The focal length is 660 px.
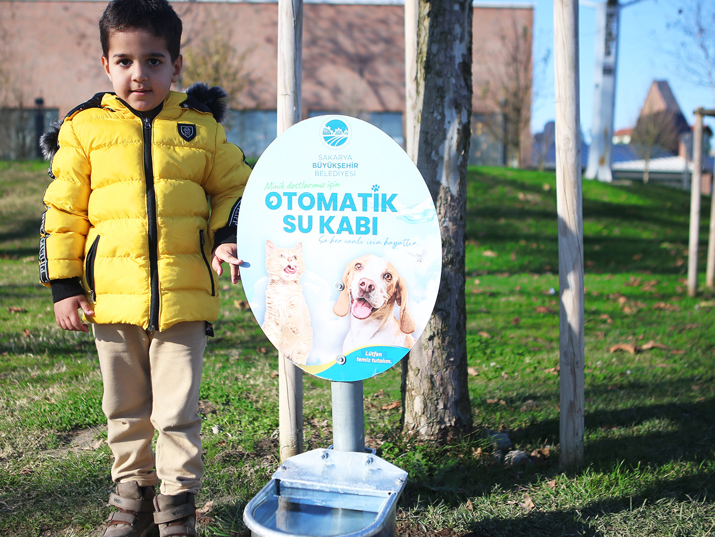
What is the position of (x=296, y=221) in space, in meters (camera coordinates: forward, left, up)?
(2.29, 0.22, 0.16)

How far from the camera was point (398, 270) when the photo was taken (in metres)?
2.23

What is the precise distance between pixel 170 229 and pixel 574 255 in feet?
6.05

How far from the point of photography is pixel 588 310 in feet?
25.3

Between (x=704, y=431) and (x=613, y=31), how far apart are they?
20.8m

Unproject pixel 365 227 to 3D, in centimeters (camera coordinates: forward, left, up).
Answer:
(225, -3, 14)

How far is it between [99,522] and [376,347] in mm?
1422

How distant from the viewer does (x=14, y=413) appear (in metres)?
3.69

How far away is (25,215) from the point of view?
11.7 meters

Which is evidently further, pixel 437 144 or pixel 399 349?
pixel 437 144

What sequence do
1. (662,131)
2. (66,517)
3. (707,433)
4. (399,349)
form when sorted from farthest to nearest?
1. (662,131)
2. (707,433)
3. (66,517)
4. (399,349)

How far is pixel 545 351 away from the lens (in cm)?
578

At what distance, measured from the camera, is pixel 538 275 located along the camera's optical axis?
990 cm

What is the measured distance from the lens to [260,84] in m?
26.3

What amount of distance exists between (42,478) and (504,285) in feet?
23.0

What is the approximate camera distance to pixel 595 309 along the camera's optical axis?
7.77 metres

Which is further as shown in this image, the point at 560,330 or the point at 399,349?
the point at 560,330

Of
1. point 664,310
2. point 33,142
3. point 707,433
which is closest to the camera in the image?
point 707,433

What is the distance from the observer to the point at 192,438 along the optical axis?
2438 mm

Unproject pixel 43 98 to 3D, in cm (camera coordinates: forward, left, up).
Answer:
(2544, 1249, 675)

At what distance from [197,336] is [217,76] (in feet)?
63.5

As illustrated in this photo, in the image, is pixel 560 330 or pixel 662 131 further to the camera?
pixel 662 131

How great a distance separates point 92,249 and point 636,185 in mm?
18508
